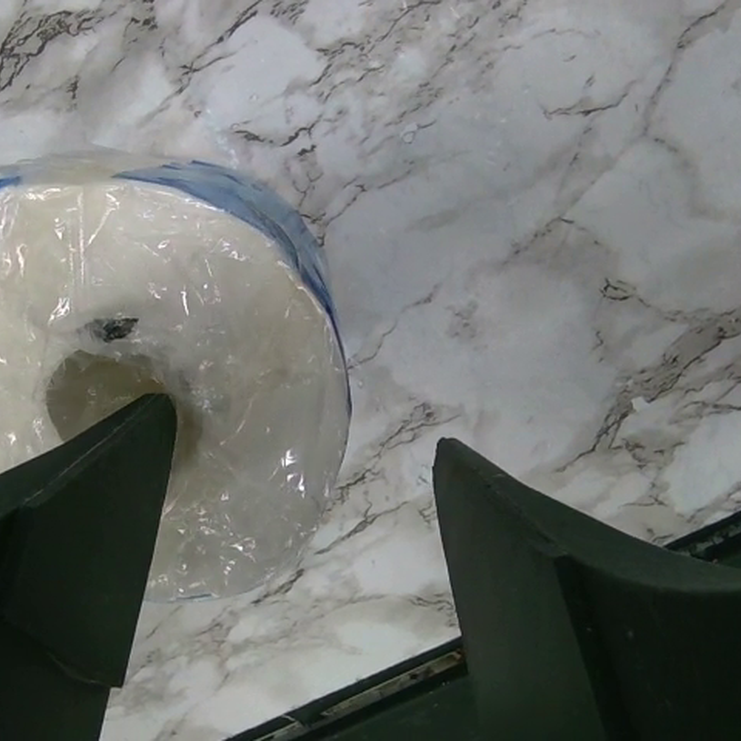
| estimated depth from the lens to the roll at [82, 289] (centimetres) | 13.2 |
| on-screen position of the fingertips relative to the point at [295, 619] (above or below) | above |
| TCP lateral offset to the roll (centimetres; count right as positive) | -4.5 |
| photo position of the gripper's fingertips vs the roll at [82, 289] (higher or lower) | lower |
